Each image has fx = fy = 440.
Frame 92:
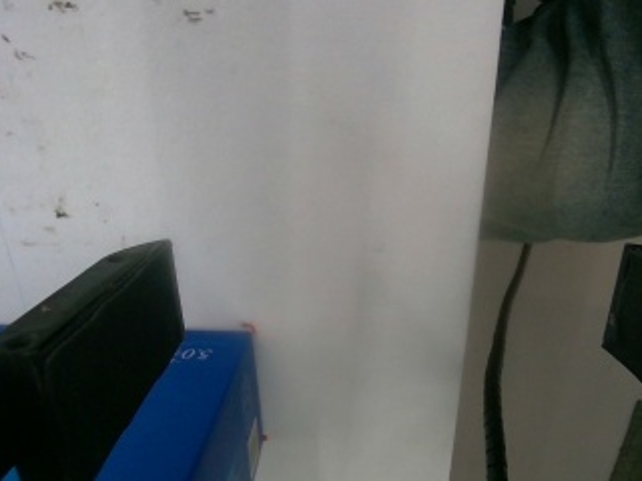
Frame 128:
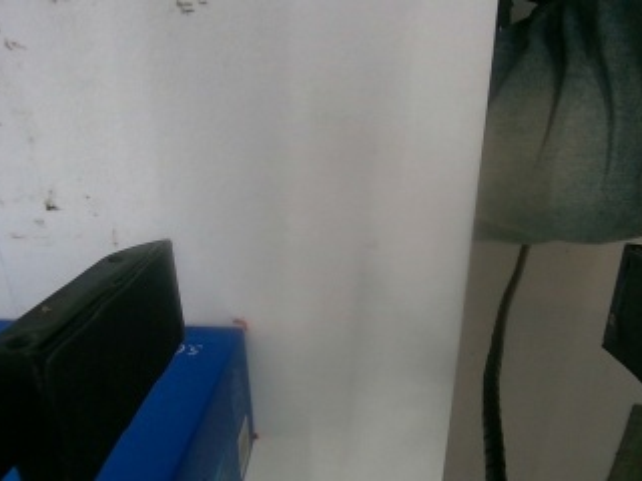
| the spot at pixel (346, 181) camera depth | 0.254 metres |
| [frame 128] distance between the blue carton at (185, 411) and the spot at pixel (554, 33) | 0.401 metres |
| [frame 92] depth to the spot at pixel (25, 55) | 0.245 metres |
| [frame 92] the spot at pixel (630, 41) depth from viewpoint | 0.310 metres |
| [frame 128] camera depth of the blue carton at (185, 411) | 0.224 metres |
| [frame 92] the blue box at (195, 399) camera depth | 0.238 metres |
